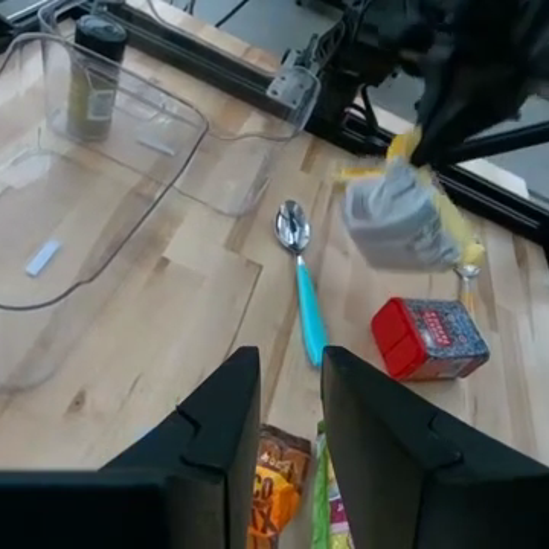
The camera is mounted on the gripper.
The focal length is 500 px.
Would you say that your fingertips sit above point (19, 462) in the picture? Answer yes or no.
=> Yes.
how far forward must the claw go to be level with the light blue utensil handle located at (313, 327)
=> 292 mm ahead.
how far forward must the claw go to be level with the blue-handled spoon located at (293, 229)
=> 398 mm ahead.
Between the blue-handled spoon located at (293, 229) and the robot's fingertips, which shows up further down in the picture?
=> The robot's fingertips are further down in the picture.
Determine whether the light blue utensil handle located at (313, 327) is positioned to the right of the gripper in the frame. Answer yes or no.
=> Yes
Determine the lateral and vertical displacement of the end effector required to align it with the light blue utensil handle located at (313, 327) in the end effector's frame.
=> It's 45 mm right and 130 mm down in the gripper's frame.
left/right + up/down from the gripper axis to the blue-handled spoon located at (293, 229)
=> The in-plane displacement from the gripper axis to the blue-handled spoon located at (293, 229) amounts to 35 mm right and 70 mm down.
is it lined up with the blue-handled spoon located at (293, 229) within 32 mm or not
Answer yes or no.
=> No
